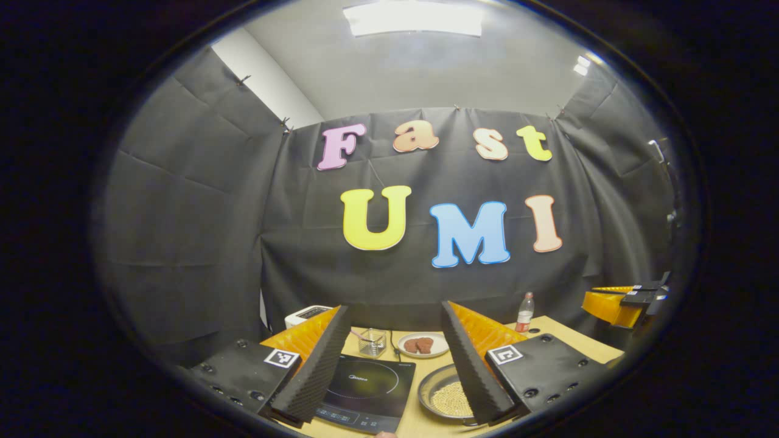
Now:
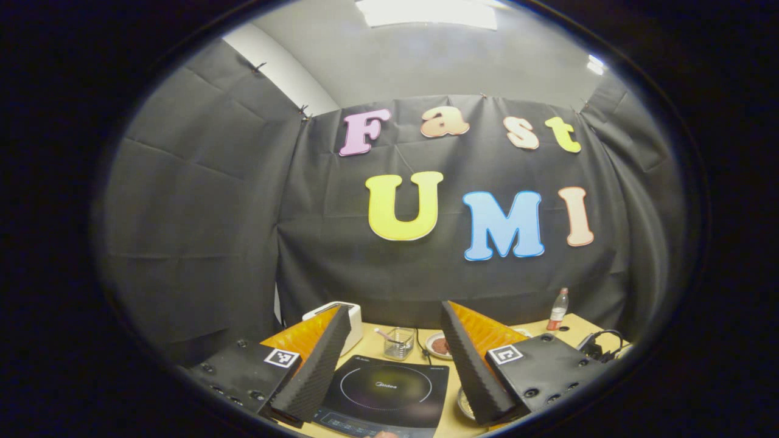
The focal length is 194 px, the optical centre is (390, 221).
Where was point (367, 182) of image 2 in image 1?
[342, 196]
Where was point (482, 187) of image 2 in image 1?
[449, 199]
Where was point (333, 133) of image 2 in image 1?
[312, 147]
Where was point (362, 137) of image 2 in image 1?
[338, 151]
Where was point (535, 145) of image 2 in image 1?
[504, 155]
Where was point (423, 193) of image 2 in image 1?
[392, 206]
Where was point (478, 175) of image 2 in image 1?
[445, 187]
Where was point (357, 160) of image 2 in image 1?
[334, 175]
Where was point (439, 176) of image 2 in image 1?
[408, 190]
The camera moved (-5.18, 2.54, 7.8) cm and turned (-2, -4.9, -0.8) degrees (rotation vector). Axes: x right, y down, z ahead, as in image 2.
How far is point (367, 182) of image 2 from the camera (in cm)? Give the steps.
Match in image 1: (342, 196)
Lens distortion: small
Without the rotation = (342, 196) rotated by (2, 4.9, 0.8) degrees = (359, 189)
Shift in x = 359 - 367 = -8 px, too small to triangulate
Depth ≈ 91.3 cm
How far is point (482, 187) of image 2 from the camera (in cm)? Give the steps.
Match in image 1: (449, 199)
Lens distortion: too large to triangulate
Depth ≈ 79.1 cm
